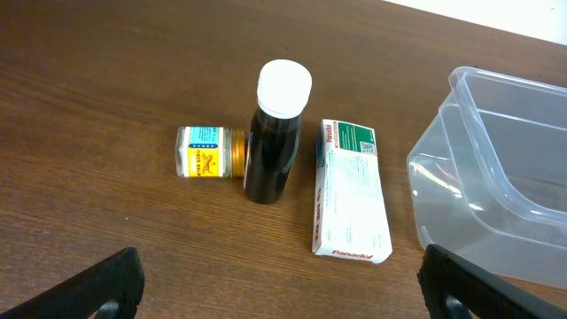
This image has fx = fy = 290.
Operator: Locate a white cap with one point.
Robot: <284, 88>
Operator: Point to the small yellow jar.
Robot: <206, 151>
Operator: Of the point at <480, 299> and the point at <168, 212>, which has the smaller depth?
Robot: the point at <480, 299>
